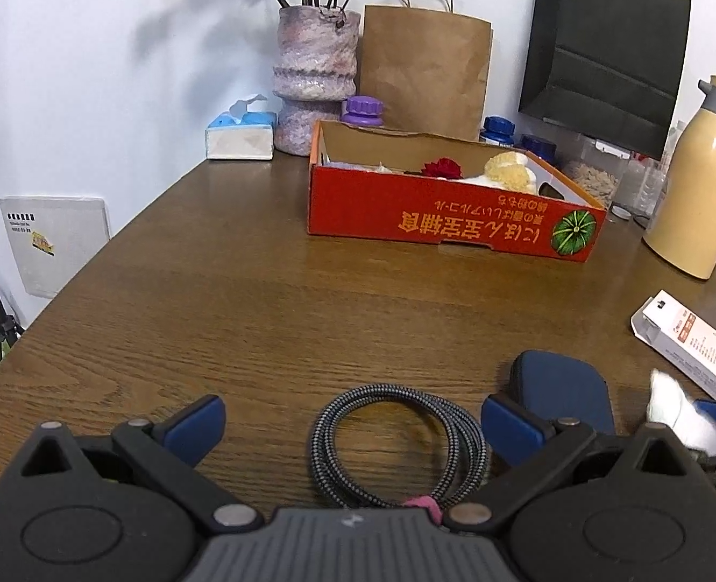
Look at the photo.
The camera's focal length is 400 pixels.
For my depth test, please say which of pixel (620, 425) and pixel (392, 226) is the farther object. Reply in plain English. For pixel (620, 425) versus pixel (392, 226), the deeper object is pixel (392, 226).
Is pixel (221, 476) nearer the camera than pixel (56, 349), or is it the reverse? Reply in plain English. Comparing how far pixel (221, 476) and pixel (56, 349) are from the camera, the nearer is pixel (221, 476).
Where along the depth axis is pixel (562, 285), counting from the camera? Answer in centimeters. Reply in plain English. Along the camera's viewing axis, pixel (562, 285) is 36.7 cm out.
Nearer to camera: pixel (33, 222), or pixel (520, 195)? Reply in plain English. Weighing pixel (33, 222) against pixel (520, 195) for camera distance, the nearer is pixel (520, 195).
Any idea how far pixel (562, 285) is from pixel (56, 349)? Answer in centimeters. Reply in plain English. Going straight from pixel (562, 285) to pixel (56, 349) covers 44.2 cm.
